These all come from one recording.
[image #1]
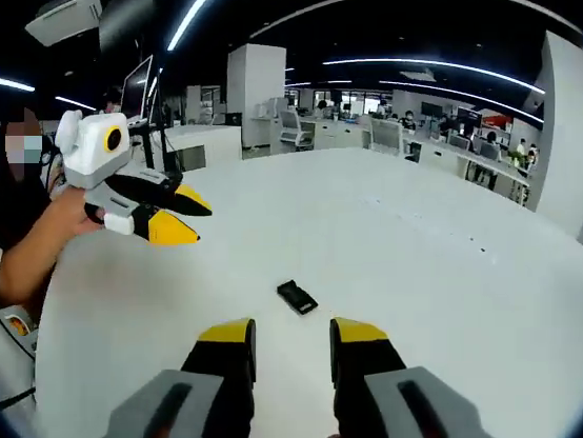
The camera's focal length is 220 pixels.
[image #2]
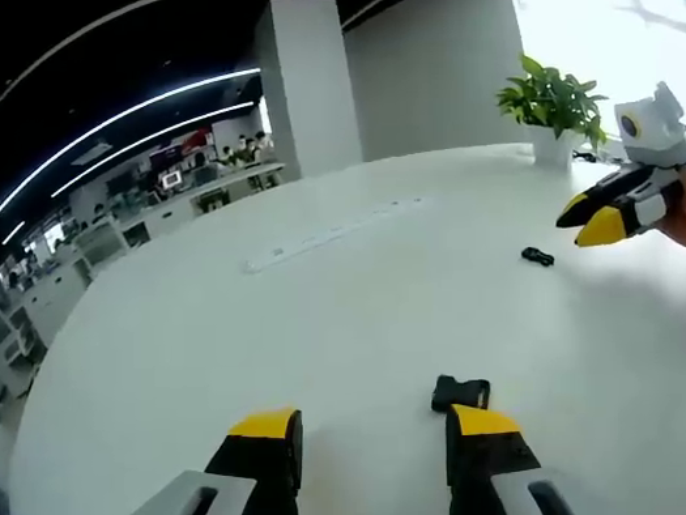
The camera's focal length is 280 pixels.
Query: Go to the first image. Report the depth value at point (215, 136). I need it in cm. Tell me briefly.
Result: It's about 193 cm away.
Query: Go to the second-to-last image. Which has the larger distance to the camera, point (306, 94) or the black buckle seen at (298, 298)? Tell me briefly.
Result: Point (306, 94) is further away.
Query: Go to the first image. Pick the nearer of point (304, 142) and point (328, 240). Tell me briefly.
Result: Point (328, 240).
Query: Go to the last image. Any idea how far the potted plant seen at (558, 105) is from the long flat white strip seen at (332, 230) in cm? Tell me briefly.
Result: The distance is about 75 cm.
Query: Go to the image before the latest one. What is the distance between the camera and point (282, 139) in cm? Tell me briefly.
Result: That's 354 cm.
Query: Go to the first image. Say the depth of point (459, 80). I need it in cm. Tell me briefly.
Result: 327 cm, roughly.
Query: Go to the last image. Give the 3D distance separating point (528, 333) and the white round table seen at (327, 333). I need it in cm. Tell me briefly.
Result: It comes to 14 cm.
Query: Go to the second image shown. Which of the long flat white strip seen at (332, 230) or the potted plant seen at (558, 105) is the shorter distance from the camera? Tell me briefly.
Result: the long flat white strip
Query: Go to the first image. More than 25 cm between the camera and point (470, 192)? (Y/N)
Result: Y
